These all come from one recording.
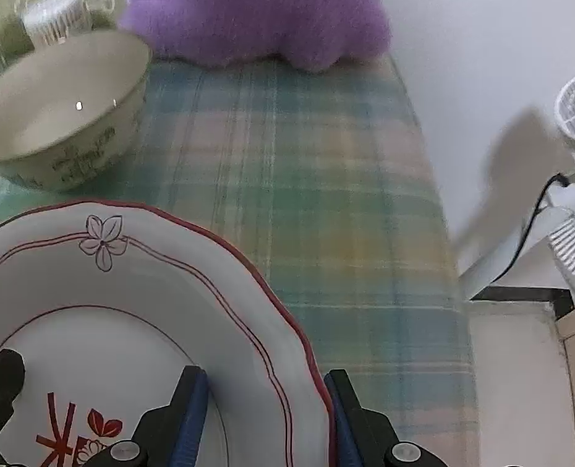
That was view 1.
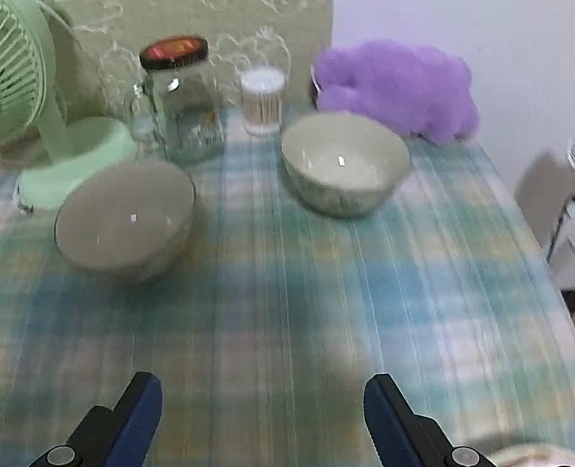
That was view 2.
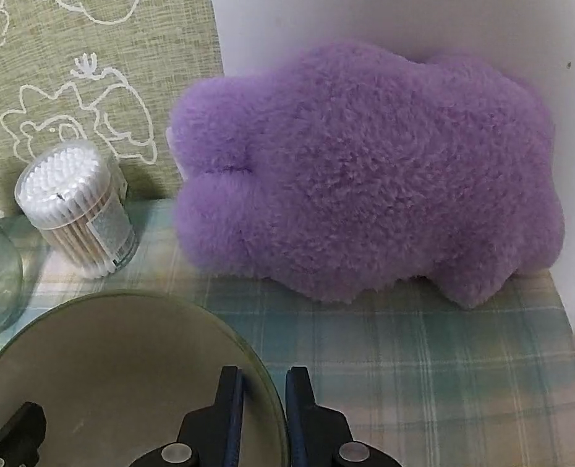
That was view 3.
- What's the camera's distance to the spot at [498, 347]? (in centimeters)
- 17.8 cm.
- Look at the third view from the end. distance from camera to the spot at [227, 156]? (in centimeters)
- 23.7 cm.
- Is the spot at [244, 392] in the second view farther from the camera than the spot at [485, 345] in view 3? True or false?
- True.
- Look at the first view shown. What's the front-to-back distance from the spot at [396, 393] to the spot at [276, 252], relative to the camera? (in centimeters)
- 3.8 cm.
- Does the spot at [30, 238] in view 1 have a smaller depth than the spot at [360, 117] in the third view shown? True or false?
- True.
